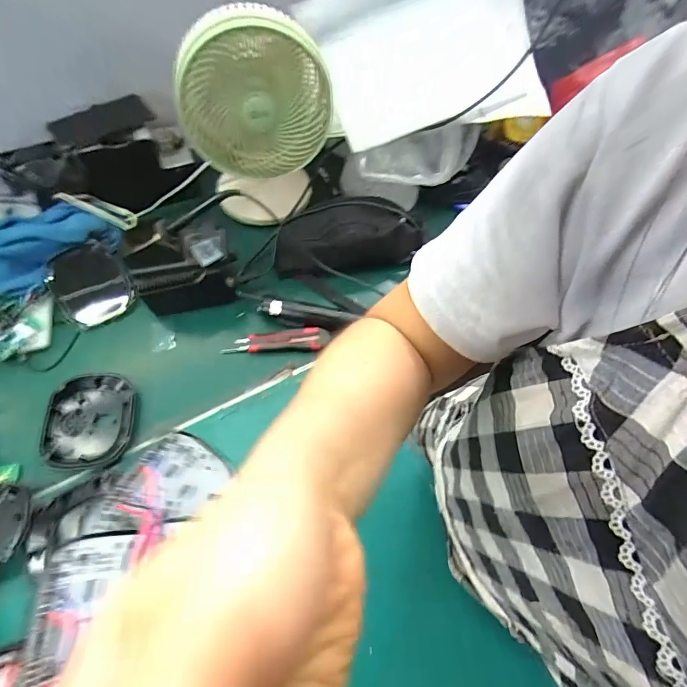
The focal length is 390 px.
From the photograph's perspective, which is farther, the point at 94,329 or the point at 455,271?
the point at 94,329

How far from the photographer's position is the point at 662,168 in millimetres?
169

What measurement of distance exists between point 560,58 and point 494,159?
298 mm

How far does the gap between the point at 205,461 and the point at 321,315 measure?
376 millimetres

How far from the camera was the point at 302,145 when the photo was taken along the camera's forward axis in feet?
2.15

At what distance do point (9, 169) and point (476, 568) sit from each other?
0.98m

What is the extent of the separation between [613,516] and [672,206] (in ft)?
0.52

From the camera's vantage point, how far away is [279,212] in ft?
2.90

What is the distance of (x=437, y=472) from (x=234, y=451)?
30.3 centimetres

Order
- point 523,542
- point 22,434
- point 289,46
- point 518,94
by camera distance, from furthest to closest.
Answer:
point 518,94 > point 22,434 > point 289,46 > point 523,542

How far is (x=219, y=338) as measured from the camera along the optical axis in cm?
67.7

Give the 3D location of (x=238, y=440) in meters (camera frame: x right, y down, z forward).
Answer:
(-0.160, 0.148, 0.599)

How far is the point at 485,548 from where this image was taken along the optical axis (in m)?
0.37

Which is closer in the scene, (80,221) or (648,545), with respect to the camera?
(648,545)

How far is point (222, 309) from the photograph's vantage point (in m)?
0.70

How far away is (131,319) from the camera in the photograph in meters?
0.67

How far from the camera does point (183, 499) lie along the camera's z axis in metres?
0.33

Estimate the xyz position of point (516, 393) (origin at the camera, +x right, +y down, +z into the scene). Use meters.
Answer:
(0.119, 0.034, 0.269)

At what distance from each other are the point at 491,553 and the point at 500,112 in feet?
2.39

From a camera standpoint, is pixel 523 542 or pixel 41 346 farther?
pixel 41 346

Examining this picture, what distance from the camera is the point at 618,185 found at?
17.9cm

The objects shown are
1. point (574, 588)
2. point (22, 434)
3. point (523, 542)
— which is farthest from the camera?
point (22, 434)

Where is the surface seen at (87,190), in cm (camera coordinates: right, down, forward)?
(-50.5, -30.2, 77.4)
